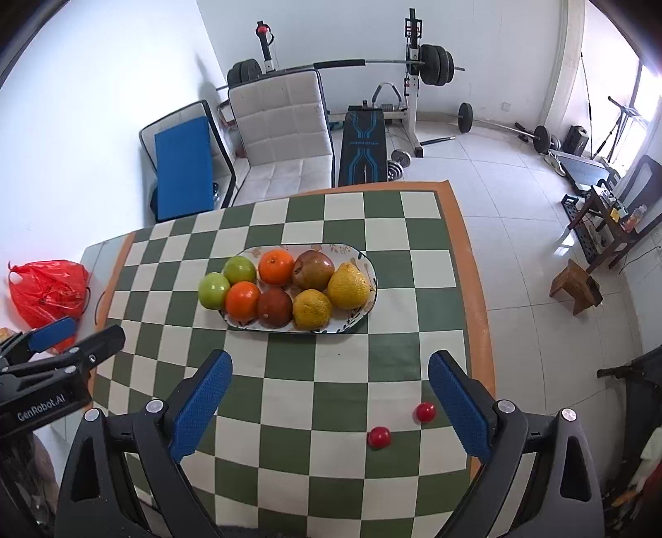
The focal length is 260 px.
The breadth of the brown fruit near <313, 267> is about 6.0 centimeters.
